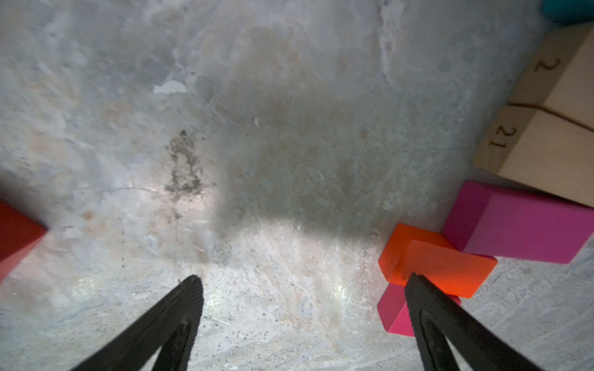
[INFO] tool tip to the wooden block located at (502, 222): 9.7 cm
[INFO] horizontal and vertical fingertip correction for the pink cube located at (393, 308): 4.9 cm to the right and 2.1 cm down
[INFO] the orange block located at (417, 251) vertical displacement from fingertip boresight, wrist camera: 1.7 cm up
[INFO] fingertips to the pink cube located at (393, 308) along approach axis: 1.2 cm
